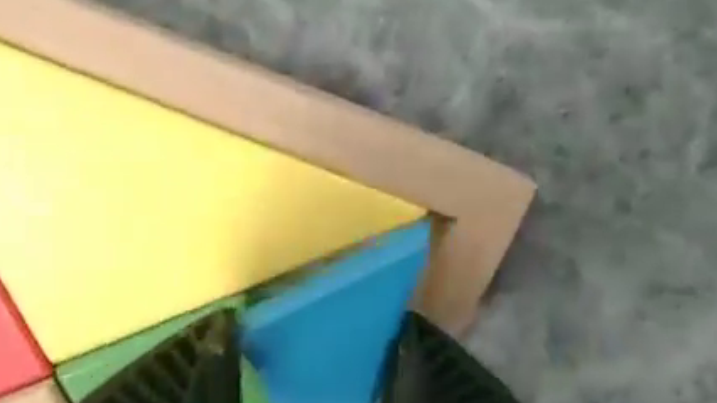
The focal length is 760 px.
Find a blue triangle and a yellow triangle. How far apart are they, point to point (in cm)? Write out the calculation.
Blue triangle: at (338, 326), depth: about 11.8 cm
Yellow triangle: at (110, 199), depth: about 12.1 cm
Difference in the image plane: about 4.1 cm
Depth difference = 12.1 - 11.8 = 0.3 cm
Straight-line distance = sqrt(difference in the image plane^2 + depth difference^2) = sqrt(4.1^2 + 0.3^2) = 4.1 cm
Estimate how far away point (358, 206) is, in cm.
12.1
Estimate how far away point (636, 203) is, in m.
0.13
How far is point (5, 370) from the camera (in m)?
0.13
